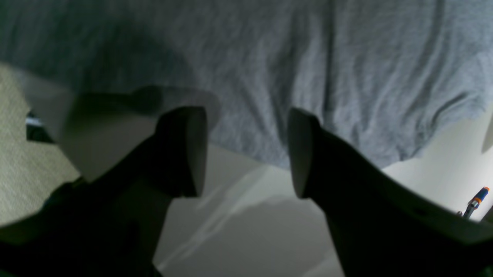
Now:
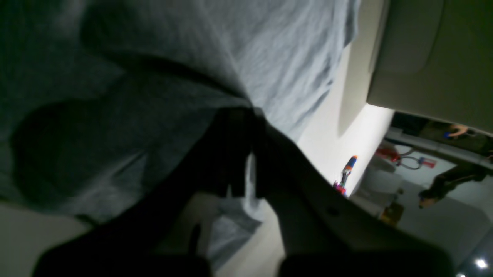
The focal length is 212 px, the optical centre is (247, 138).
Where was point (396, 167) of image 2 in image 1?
out of view
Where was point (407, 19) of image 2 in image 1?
out of view
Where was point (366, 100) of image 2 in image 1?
out of view
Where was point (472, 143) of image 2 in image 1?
out of view
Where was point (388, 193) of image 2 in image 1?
out of view
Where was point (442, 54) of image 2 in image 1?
out of view
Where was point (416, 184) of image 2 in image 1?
out of view
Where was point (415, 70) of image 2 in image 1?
out of view
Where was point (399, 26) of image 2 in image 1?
out of view
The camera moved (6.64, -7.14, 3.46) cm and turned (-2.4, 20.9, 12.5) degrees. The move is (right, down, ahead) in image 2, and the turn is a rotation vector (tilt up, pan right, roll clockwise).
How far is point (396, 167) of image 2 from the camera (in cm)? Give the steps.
In image 1: out of view, so can't triangulate
Estimated depth ≈ 273.1 cm
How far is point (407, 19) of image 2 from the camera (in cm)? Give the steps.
In image 1: out of view, so can't triangulate
Estimated depth ≈ 46.4 cm
